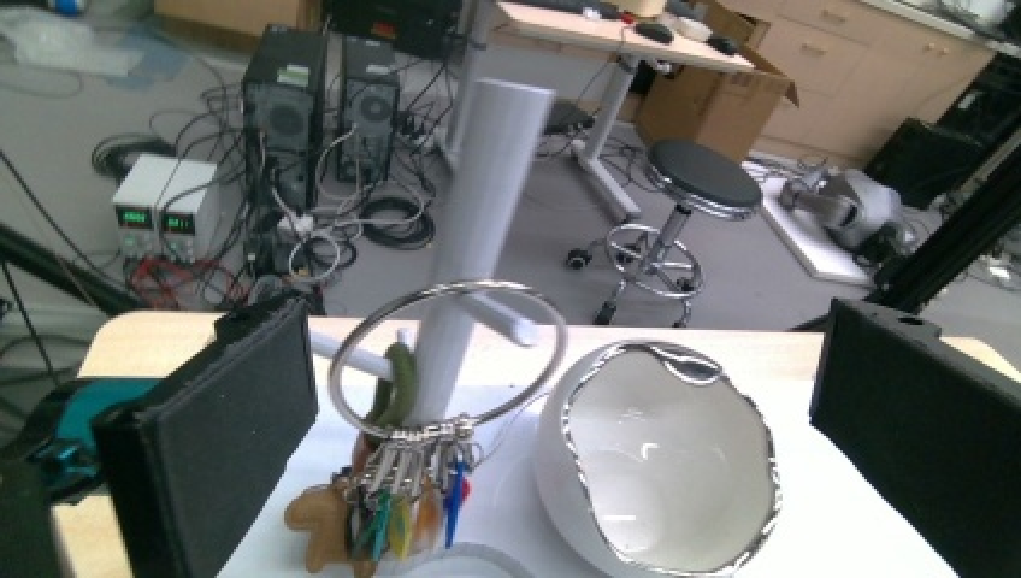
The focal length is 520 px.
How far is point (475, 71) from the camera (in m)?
1.640
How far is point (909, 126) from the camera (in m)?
2.730
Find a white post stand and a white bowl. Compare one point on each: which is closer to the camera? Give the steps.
White post stand: at (509, 111), depth ≈ 13.2 cm
White bowl: at (658, 478), depth ≈ 33.2 cm
Compare the depths: 13.2 < 33.2
Closer to the camera: white post stand
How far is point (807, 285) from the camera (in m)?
1.999
